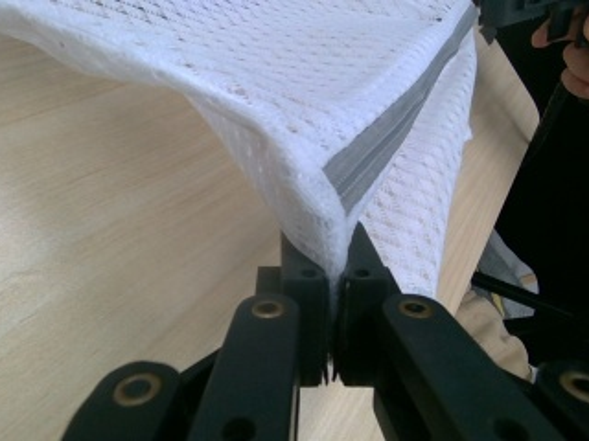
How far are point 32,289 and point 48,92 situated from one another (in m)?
0.07

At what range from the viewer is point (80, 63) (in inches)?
4.85

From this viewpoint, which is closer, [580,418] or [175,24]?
[580,418]

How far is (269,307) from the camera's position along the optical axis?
2.89 inches

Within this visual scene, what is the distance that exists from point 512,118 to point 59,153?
0.43 metres

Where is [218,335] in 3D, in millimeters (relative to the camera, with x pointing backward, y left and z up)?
(-145, 28, -42)

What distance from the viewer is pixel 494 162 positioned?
0.35 metres

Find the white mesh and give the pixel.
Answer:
(332,184)

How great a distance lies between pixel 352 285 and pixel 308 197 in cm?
2.3

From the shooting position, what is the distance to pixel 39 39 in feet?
0.41

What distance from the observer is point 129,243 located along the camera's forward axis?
13.4 centimetres

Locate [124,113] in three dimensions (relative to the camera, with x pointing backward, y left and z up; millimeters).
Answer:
(-147, 64, 40)

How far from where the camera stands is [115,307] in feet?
0.41

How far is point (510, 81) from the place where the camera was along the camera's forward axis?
45.6 centimetres

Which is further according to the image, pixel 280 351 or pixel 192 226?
pixel 192 226

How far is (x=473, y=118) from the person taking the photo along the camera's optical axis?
0.36m

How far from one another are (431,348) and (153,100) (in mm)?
140

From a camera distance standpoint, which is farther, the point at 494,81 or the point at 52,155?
the point at 494,81
